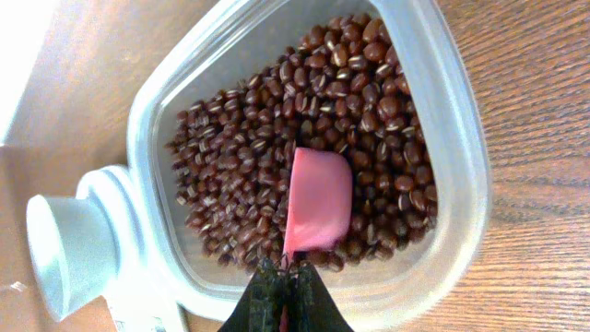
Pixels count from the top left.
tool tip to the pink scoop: 1 inch
